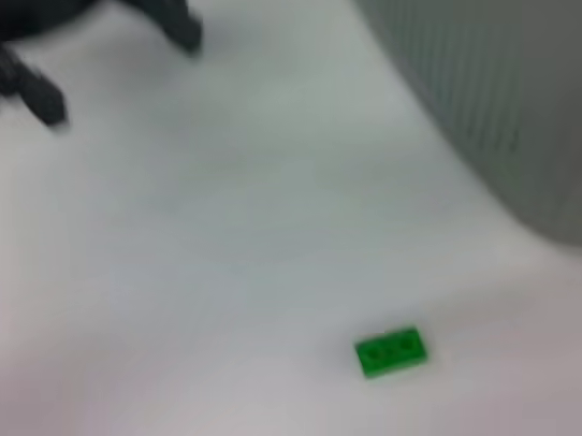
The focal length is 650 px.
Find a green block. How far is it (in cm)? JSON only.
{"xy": [395, 350], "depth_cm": 34.2}
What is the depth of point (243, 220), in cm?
41.3
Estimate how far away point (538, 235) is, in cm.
34.5
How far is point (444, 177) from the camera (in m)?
0.401
